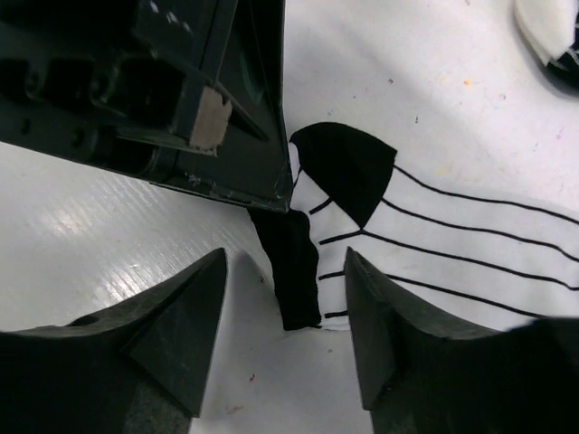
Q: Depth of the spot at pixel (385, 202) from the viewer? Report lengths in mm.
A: approx. 178 millimetres
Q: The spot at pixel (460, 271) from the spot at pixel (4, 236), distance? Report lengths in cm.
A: approx. 21.5 centimetres
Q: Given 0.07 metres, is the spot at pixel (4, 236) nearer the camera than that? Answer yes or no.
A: no
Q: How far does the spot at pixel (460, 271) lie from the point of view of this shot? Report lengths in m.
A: approx. 0.172 metres
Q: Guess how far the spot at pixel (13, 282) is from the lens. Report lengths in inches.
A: approx. 6.2 inches
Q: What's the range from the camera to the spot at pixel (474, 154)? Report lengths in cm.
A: approx. 18.7 centimetres
